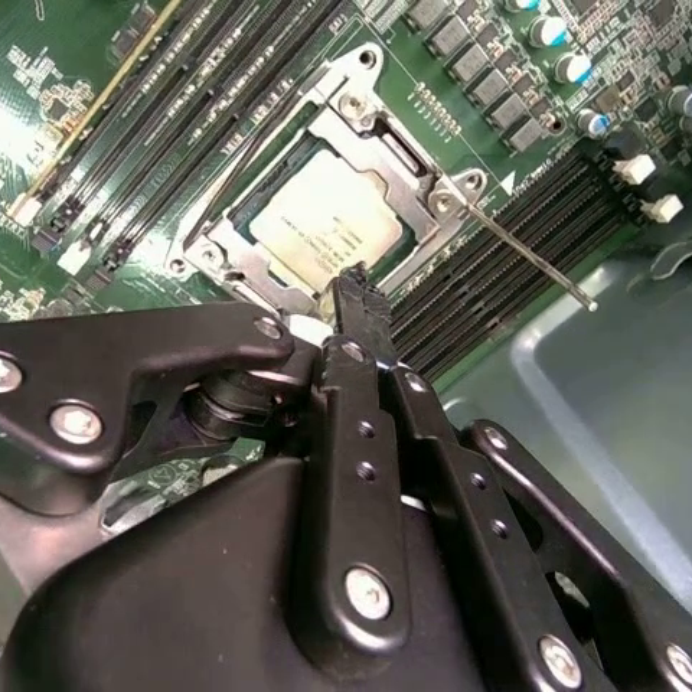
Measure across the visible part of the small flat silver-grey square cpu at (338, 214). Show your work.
Actual size ~ 4.5 cm
Endpoints: (277, 270), (373, 183)
Size in pixels = sqrt((373 - 277)**2 + (270 - 183)**2) = 130 px
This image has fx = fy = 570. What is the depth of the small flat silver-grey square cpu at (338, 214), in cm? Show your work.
Depth = focal length * actual size / size in pixels = 570 * 4.5 / 130 = 19.7 cm
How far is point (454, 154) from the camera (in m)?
0.195
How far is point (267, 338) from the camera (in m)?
0.111
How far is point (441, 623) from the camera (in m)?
0.073
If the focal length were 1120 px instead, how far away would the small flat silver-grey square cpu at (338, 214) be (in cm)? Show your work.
Depth = focal length * actual size / size in pixels = 1120 * 4.5 / 130 = 38.8 cm
